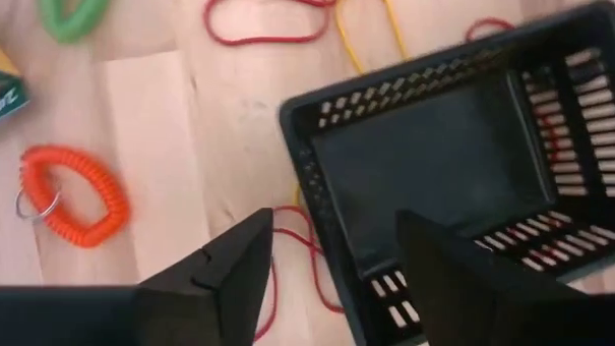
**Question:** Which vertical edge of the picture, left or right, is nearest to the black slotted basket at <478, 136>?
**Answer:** Right.

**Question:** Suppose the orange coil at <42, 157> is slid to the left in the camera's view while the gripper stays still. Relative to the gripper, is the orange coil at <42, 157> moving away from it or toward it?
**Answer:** Away from it.

